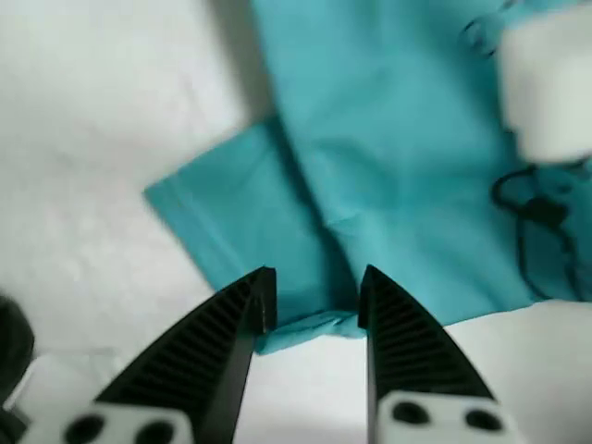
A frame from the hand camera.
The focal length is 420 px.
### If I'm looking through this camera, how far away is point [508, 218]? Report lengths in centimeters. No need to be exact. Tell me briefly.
19 centimetres or so.

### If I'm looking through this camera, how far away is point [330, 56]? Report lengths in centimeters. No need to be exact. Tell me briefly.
16 centimetres or so.

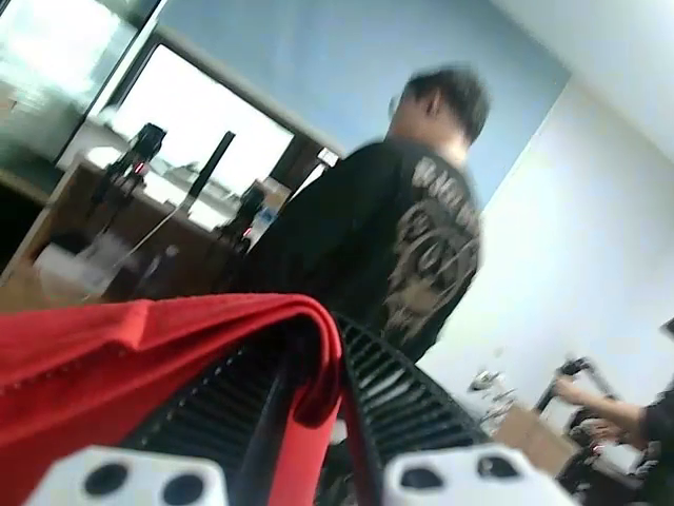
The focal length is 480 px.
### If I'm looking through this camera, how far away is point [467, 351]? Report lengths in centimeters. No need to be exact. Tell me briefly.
283 centimetres or so.

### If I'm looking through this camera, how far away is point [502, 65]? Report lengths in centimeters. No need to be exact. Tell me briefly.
263 centimetres or so.

